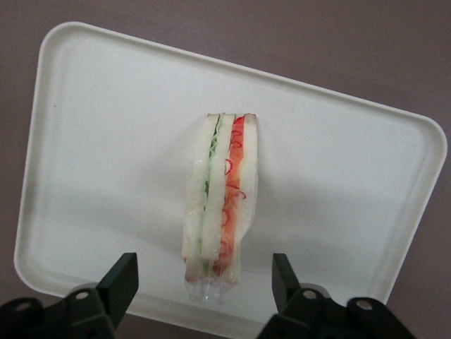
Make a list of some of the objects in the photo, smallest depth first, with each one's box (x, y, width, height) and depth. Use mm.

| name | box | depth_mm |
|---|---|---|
| wrapped sandwich | [182, 114, 75, 188] | 193 |
| white plastic tray | [15, 23, 432, 315] | 265 |

